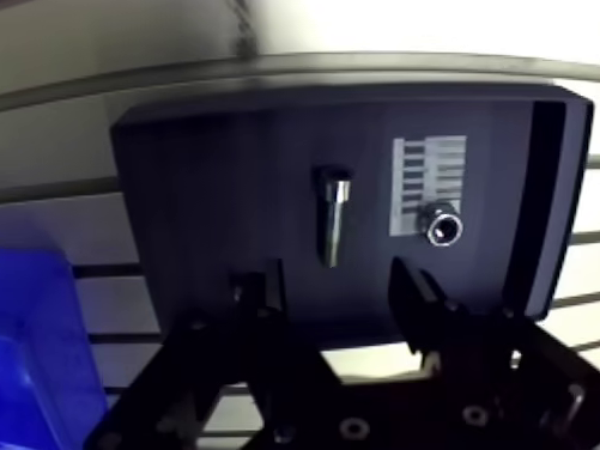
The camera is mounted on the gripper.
Input: For the spot at pixel [370, 330] and the black tray at [183, 156], how much farther from the camera is the first?
Output: About 4.2 centimetres.
Input: depth of the spot at pixel [389, 119]
Output: About 19.6 centimetres.
Input: Is the spot at pixel [407, 257] more distant from the camera than 11 centimetres? (yes/no)
Output: Yes.
Input: Give me the range from the camera to the spot at pixel [151, 198].
Output: About 19.2 centimetres.
